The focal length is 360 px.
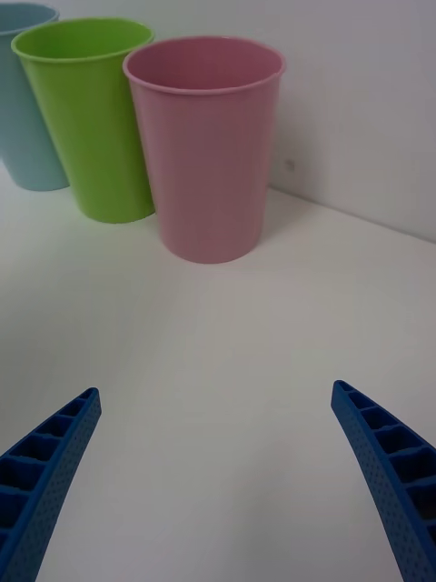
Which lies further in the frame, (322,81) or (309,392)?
(322,81)

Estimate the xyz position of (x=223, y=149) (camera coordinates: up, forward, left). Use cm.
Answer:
(14.4, 35.6, -1.0)

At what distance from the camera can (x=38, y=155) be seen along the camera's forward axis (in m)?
0.54

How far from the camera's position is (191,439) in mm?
334

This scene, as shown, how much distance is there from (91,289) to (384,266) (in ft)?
1.26

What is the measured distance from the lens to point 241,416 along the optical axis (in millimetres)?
347

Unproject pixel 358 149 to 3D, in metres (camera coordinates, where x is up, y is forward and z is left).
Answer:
(0.193, 0.475, -0.193)

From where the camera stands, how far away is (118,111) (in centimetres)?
41.3

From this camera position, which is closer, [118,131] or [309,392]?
[309,392]

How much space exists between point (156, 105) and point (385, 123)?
0.940 ft

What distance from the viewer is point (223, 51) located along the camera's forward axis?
420 millimetres

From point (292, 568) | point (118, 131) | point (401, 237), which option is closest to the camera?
point (292, 568)

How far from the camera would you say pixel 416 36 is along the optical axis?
368mm

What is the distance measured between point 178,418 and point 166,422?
12 millimetres

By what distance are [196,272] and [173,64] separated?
252mm

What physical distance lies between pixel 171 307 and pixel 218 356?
88mm

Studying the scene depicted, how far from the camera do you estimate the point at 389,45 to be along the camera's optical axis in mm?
383

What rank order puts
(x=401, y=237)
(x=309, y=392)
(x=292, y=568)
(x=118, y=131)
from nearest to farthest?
(x=292, y=568) → (x=309, y=392) → (x=118, y=131) → (x=401, y=237)

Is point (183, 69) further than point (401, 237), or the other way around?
point (401, 237)

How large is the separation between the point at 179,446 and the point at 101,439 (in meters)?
0.07

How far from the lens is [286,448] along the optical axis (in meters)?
0.33

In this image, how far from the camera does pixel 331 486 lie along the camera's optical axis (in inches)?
12.06

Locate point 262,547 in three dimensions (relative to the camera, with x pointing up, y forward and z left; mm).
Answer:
(-201, 279, -38)
